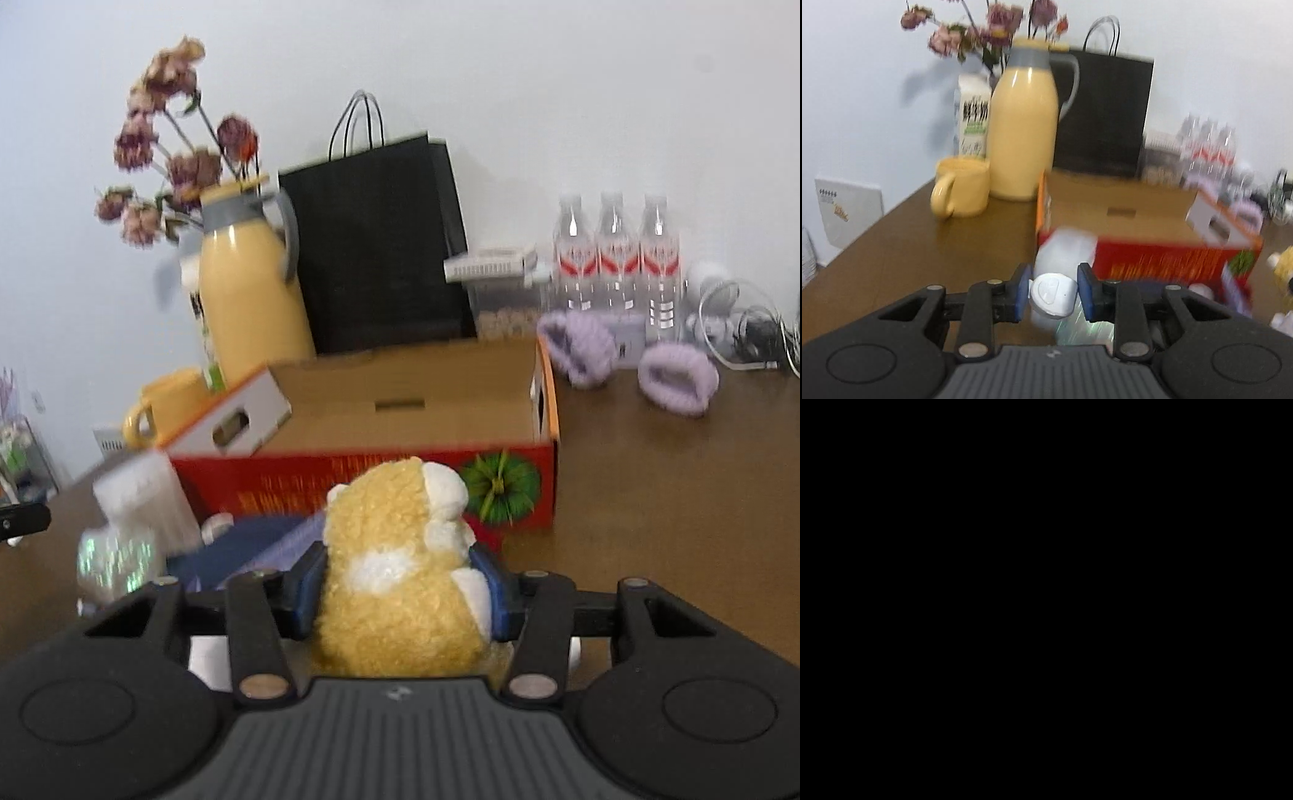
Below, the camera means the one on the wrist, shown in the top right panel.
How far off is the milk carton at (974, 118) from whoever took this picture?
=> roughly 57.7cm
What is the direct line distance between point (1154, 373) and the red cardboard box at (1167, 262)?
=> roughly 28.1cm
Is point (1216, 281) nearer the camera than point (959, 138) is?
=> yes
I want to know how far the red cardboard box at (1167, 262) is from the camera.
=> roughly 30.3cm
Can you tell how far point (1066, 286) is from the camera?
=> roughly 12.7cm
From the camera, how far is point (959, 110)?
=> roughly 55.8cm
